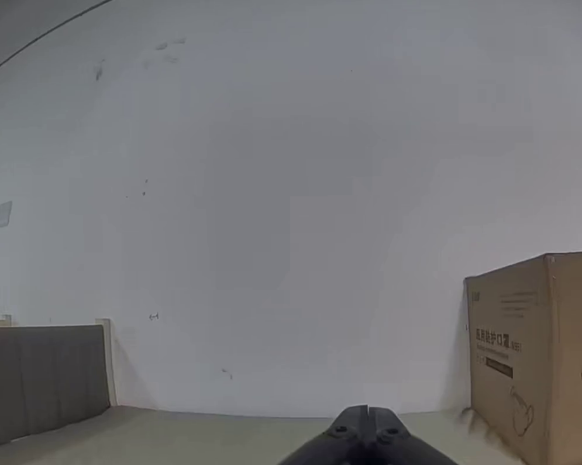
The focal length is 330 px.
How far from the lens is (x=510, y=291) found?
712mm

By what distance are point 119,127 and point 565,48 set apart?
8.249 feet

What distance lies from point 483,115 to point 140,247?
1.64 m

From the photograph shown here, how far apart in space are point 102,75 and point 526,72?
241.1cm

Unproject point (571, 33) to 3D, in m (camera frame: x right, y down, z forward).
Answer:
(1.590, -1.318, 1.296)

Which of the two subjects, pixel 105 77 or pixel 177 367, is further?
pixel 105 77

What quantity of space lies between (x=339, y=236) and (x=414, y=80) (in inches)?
32.00

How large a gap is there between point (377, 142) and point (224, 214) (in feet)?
2.27

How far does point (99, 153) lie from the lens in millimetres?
1623

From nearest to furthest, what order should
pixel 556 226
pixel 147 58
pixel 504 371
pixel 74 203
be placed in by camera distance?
pixel 504 371
pixel 556 226
pixel 74 203
pixel 147 58

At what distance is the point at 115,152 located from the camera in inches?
62.82

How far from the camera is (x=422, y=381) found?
1.07 m

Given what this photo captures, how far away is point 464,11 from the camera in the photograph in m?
1.43

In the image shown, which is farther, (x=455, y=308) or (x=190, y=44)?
(x=190, y=44)

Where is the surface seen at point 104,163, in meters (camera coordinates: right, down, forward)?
(-0.988, -0.377, 1.595)

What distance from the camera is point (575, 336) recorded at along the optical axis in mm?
472

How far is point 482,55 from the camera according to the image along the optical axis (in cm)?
133.9

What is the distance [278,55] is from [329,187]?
0.77m

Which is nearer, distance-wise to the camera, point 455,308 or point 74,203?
point 455,308

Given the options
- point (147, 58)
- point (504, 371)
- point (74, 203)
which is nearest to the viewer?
point (504, 371)

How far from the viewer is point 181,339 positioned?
1.29 meters

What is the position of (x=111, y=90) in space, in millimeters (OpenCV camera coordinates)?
(-1096, -850, 1733)

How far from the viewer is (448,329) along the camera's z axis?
3.589ft
